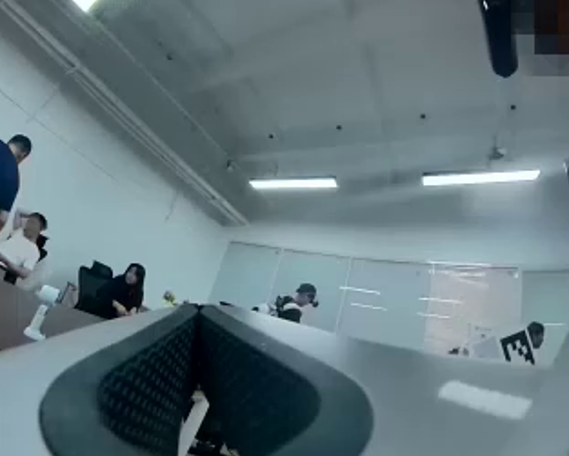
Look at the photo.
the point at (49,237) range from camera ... 238.3 centimeters
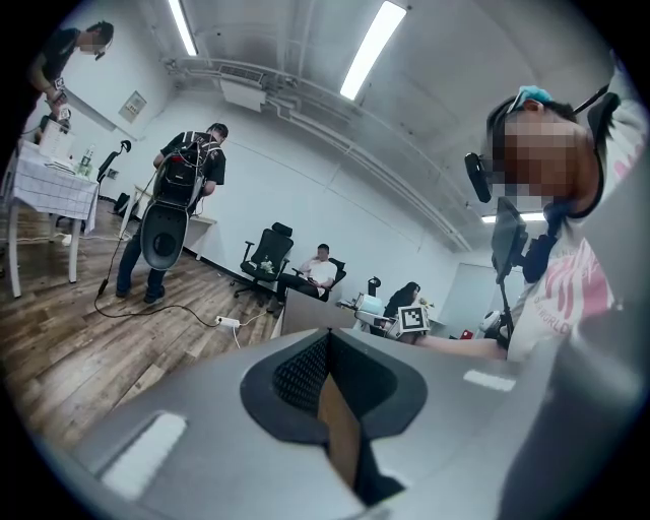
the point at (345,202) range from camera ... 271.7 centimeters
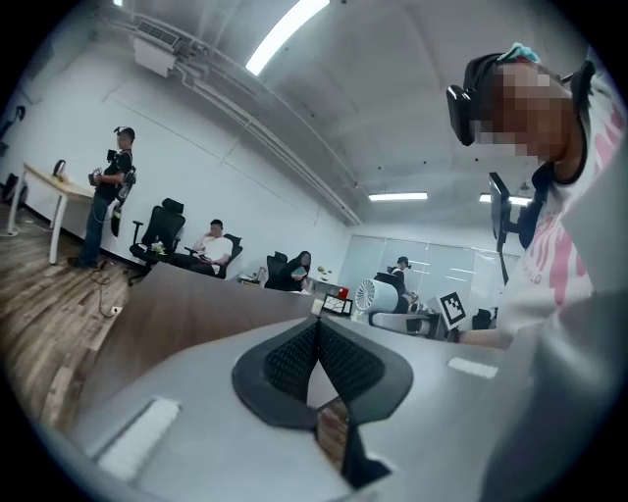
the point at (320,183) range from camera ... 300.9 centimeters
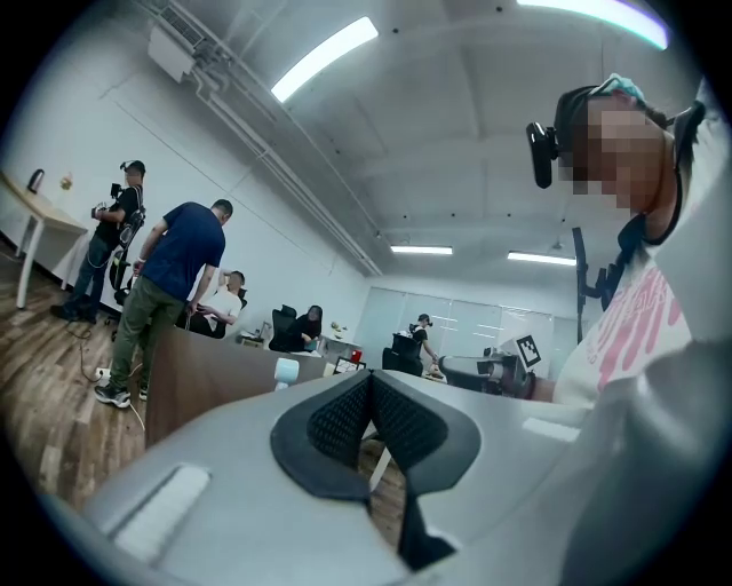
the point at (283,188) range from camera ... 258.6 centimeters
